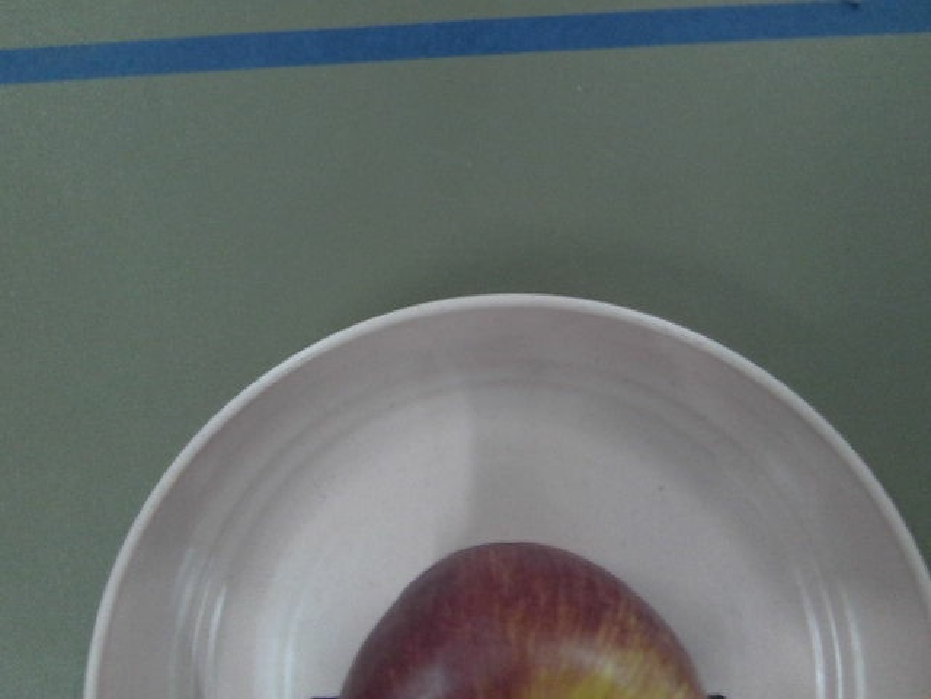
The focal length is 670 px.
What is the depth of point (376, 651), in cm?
13.9
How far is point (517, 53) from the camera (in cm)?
18.5
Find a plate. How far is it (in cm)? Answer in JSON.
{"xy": [589, 428], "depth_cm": 17.4}
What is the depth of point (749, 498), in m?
0.168
